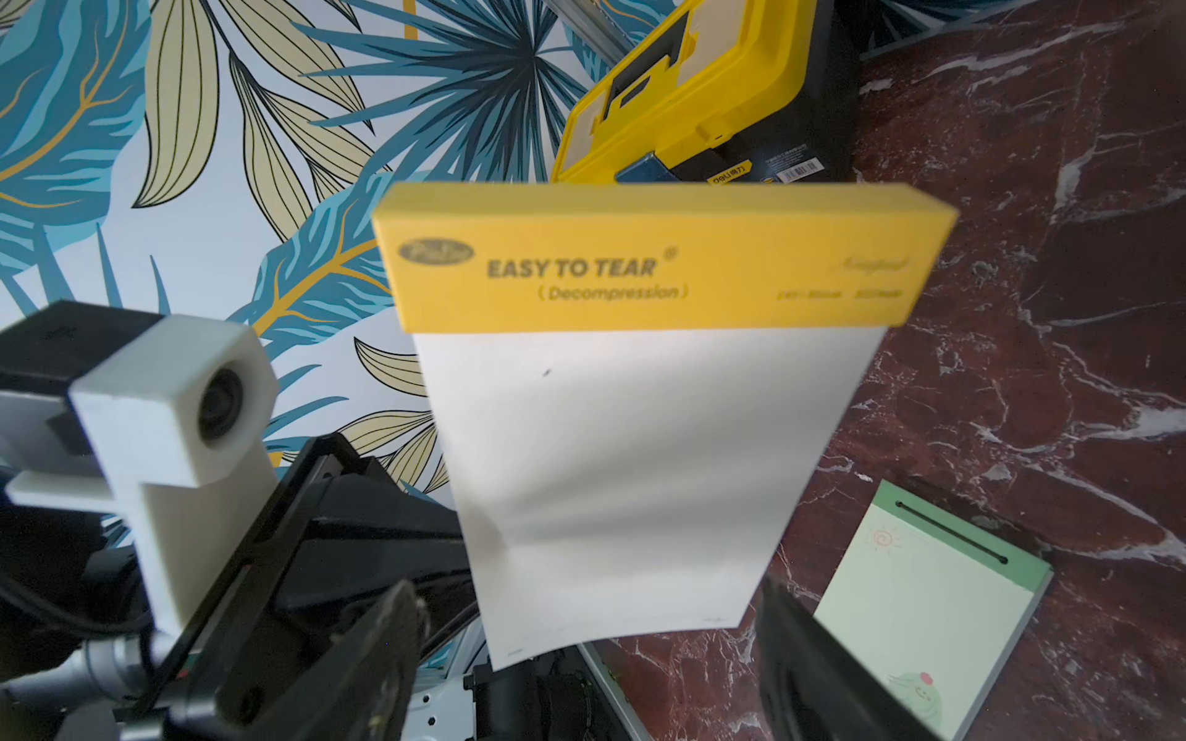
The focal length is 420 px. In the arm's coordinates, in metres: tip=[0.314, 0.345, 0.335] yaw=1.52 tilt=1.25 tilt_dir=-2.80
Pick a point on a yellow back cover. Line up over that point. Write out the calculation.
Yellow back cover: at (500, 255)
Going straight down, the gripper lands at: (961, 652)
Error right in the image ≈ 0.039 m (measured in the arm's xy plane; from this camera angle, the point appears left of the landing spot)
Error up in the image ≈ 0.036 m
Image right, in the arm's axes = (cos(yaw), sin(yaw)) = (cos(1.52), sin(1.52)) = (0.051, 0.999)
Image up, in the arm's axes = (-sin(yaw), cos(yaw)) = (-0.999, 0.051)
Move = error right · image right + error up · image up = 0.039 · (0.051, 0.999) + 0.036 · (-0.999, 0.051) = (-0.034, 0.041) m
New position = tip + move = (0.314, 0.345) + (-0.034, 0.041) = (0.280, 0.386) m
Length of the move = √((-0.034)² + 0.041²) = 0.053 m
Lined up already (within 0.02 m)? 0.053 ≥ 0.02, so no
